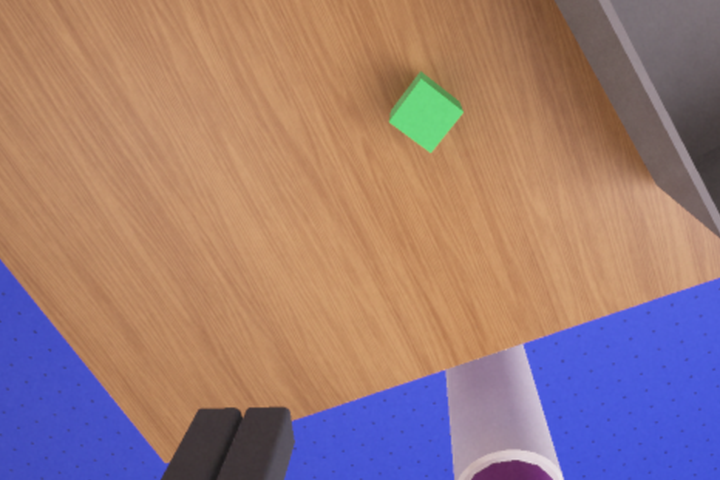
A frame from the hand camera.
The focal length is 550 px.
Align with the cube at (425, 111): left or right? right
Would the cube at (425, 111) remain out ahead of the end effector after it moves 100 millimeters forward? yes
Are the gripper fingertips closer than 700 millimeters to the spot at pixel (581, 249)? yes
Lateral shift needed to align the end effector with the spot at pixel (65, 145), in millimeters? 205 to the left
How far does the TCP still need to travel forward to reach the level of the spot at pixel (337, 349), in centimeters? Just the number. 28.4
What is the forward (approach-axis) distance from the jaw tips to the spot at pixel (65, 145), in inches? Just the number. 11.0
